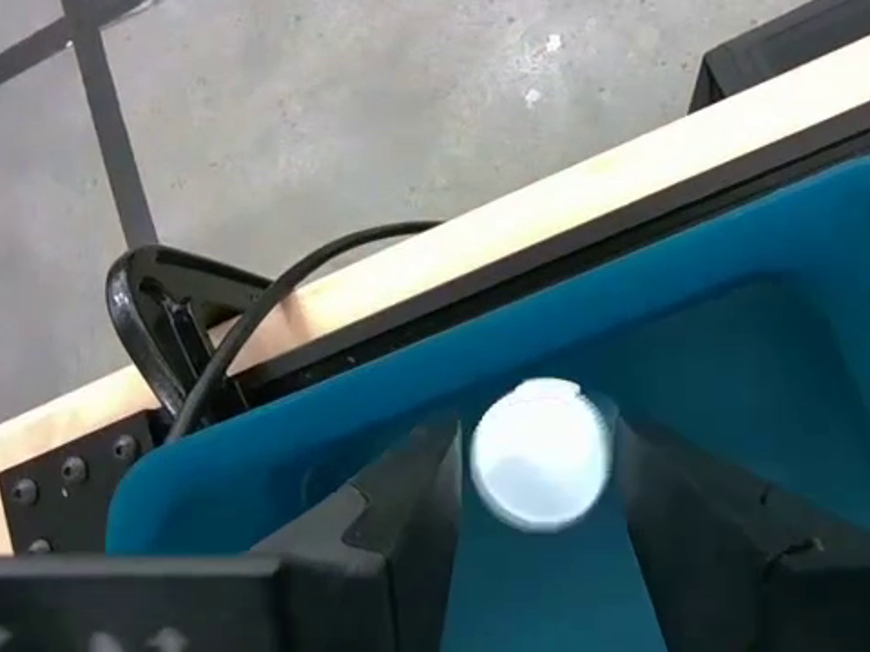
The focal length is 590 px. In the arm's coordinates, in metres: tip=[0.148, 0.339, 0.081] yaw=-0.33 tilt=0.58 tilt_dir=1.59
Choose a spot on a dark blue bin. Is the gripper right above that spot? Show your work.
Dark blue bin: pixel (847, 345)
Going straight down, the gripper lands at: (545, 434)
Offset right in the image ≈ 0.076 m
Offset up in the image ≈ 0.024 m
Image right, in the arm's axes = (cos(yaw), sin(yaw)) = (cos(-0.33), sin(-0.33)) = (0.946, -0.324)
Image up, in the arm's axes = (-sin(yaw), cos(yaw)) = (0.324, 0.946)
Move = offset right × image right + offset up × image up = 0.076 × (0.946, -0.324) + 0.024 × (0.324, 0.946) = (0.080, -0.002) m
Target = tip + move = (0.148, 0.339) + (0.080, -0.002) = (0.228, 0.337) m
Distance to move = √(0.080² + (-0.002)²) = 0.080 m
Lined up (within 0.02 m)? 0.080 ≥ 0.02, so no
